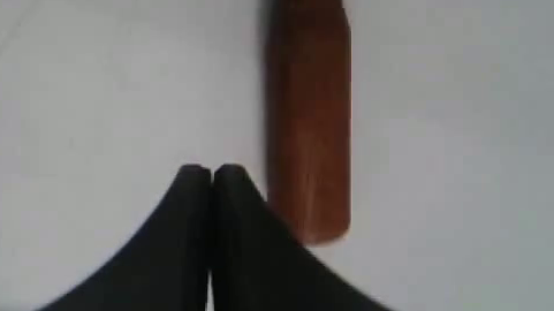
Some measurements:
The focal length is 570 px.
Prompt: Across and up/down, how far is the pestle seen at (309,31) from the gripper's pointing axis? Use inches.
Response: 1.3 inches to the right / 0.9 inches up.

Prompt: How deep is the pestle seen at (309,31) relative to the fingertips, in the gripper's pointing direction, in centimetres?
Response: Around 8.0 centimetres.

